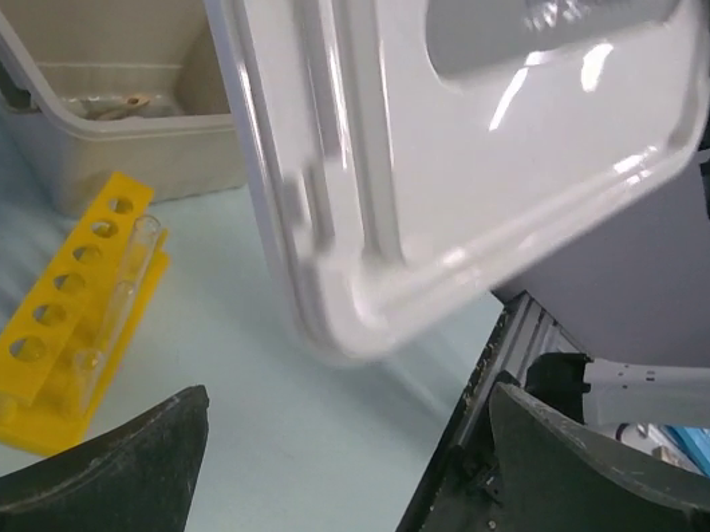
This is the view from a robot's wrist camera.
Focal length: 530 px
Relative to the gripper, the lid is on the right.
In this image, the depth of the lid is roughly twenty centimetres.
